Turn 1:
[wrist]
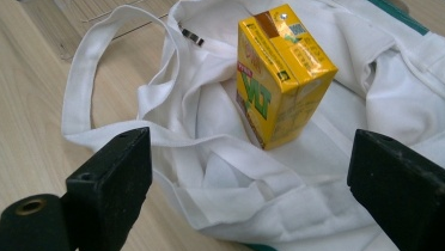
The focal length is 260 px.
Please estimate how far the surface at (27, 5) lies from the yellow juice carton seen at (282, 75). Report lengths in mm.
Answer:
347 mm
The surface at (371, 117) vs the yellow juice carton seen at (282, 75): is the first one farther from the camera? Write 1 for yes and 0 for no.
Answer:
1
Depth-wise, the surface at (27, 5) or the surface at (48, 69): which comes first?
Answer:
the surface at (48, 69)
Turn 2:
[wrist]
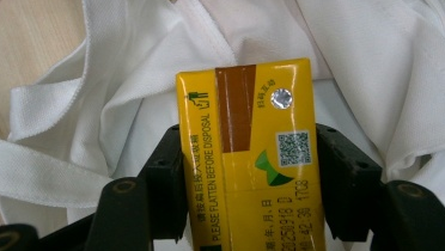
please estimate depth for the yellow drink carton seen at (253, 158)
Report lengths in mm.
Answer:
71 mm
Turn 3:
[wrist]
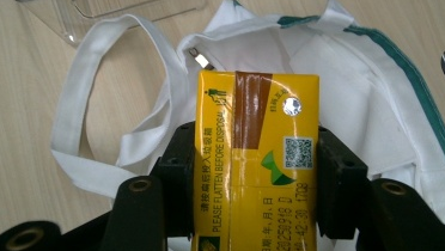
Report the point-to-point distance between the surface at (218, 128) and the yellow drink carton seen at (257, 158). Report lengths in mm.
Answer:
13 mm
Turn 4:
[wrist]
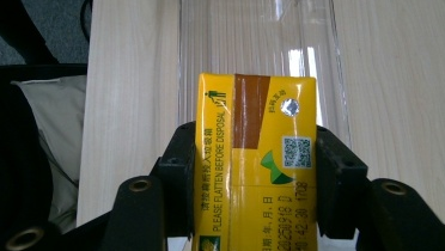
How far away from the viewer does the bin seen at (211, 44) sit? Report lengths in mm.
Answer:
326 mm
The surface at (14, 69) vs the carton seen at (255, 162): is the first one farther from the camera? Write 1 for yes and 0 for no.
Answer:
1
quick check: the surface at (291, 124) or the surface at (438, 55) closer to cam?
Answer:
the surface at (291, 124)
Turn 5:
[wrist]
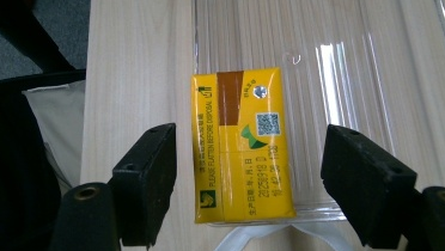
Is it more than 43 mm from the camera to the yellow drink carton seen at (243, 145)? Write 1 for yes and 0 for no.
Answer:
1
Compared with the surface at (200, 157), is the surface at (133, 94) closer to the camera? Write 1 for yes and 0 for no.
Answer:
0
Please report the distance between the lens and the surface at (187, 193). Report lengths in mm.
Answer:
214 mm
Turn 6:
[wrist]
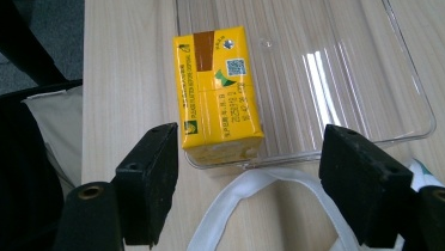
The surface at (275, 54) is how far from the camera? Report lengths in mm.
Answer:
264 mm
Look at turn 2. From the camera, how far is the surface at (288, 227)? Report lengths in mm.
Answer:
73 mm
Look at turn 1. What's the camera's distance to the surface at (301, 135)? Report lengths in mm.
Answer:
255 mm
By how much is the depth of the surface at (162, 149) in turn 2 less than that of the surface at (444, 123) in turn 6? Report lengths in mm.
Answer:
160 mm
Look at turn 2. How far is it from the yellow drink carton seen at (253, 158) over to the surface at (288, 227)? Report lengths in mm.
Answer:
22 mm
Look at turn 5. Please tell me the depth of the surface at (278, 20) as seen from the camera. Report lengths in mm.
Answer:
248 mm
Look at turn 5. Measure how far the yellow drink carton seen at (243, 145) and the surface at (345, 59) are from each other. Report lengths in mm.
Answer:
180 mm
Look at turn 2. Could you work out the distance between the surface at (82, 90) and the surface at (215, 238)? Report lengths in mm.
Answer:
93 mm
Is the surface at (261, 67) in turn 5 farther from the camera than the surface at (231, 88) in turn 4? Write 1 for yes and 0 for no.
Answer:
1
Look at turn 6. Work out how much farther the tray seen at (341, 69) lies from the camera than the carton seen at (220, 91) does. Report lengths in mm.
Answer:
126 mm
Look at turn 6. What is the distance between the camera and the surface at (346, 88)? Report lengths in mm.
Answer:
250 mm
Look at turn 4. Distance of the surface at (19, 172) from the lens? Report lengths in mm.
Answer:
334 mm
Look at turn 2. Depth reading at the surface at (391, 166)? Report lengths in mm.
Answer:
148 mm
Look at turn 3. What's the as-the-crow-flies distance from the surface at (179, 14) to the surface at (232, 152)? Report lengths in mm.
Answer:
248 mm
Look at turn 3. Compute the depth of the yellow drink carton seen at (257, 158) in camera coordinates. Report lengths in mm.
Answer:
70 mm
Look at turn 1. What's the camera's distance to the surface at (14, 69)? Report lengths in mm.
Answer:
274 mm
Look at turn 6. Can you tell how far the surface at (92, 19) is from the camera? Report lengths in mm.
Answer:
285 mm
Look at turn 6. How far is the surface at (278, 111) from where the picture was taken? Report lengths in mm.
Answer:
246 mm
